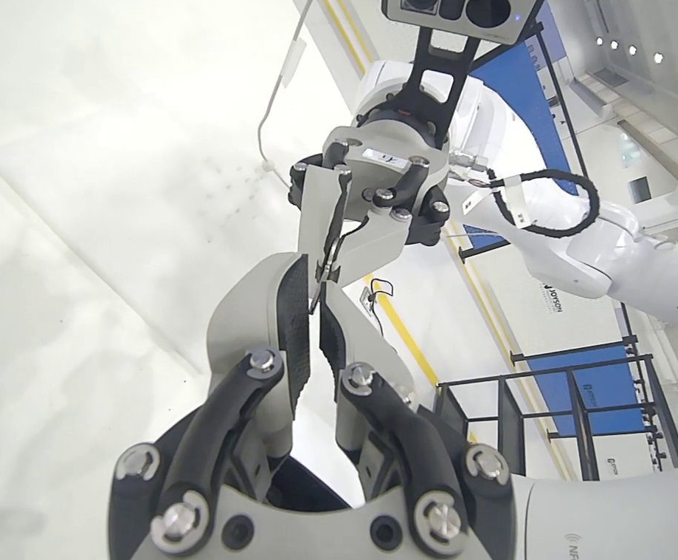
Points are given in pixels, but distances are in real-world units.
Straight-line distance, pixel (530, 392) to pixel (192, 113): 13.2 feet.
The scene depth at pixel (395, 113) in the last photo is 0.8 feet.
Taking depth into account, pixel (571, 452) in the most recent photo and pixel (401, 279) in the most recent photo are 12.4 feet apart.
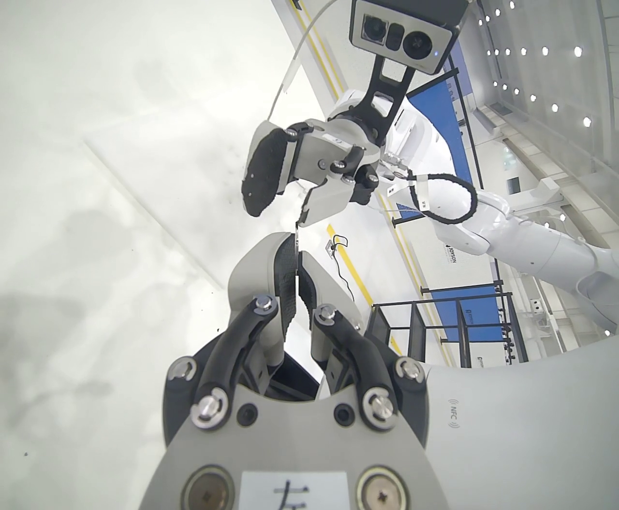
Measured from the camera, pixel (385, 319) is 7.7 feet away.
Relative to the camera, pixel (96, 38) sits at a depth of 0.7 feet.
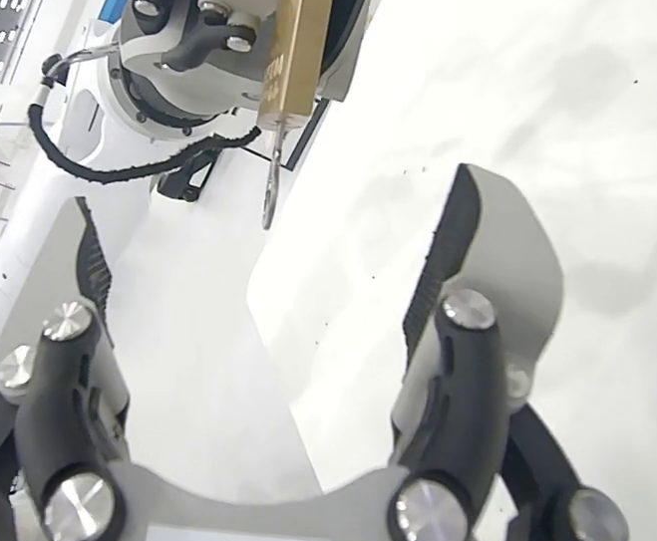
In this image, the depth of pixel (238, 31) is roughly 0.6 feet.
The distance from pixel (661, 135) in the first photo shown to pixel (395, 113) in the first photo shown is 22.1 feet.
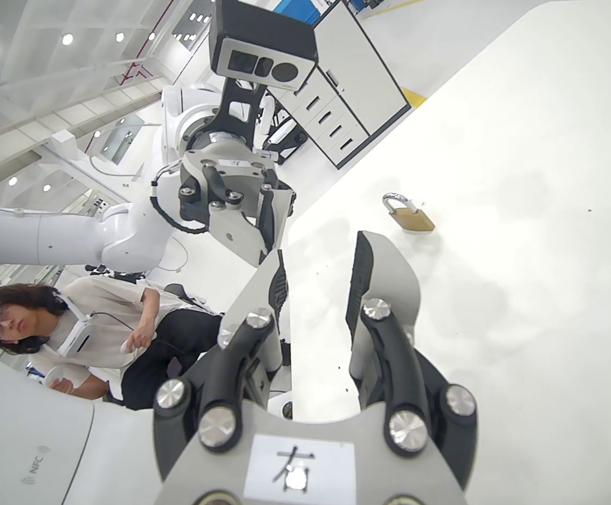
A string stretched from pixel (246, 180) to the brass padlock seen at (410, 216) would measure 0.6 feet.
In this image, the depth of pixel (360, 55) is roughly 4.5 feet.
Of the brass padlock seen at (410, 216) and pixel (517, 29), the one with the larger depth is pixel (517, 29).
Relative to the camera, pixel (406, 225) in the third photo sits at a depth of 1.3 feet.
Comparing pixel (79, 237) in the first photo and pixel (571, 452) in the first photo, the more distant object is pixel (571, 452) in the first photo.
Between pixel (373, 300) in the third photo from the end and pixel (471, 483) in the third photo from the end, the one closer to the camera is pixel (471, 483) in the third photo from the end.
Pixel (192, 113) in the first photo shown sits 1.1 feet from the camera.
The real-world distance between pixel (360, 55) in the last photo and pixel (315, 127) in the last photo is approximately 1.5 feet.
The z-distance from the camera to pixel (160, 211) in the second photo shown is 0.8 feet.
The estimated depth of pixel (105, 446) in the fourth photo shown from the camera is 0.9 feet.
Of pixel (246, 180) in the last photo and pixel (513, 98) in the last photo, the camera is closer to pixel (246, 180) in the last photo.
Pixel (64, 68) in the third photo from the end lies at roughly 0.6 feet from the camera.
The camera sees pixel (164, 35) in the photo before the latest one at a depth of 0.6 feet.
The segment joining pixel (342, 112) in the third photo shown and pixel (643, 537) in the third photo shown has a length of 1.4 feet.
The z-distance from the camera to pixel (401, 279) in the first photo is 7.3 feet.
